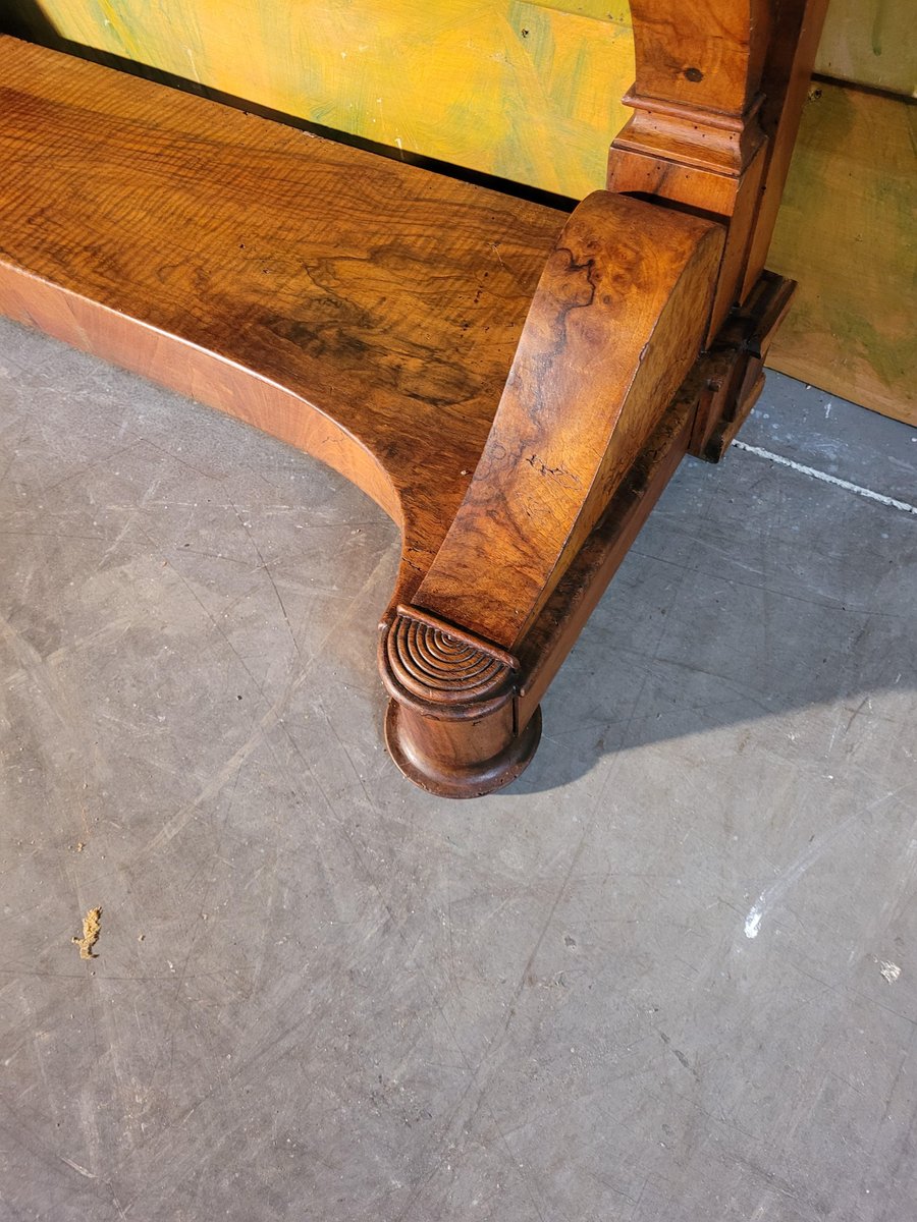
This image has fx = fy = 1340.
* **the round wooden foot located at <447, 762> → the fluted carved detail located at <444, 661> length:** 5.2 inches
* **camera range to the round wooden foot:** 36.2 inches
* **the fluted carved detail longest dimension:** 3.2 inches
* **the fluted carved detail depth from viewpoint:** 31.9 inches
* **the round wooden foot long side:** 3.9 inches
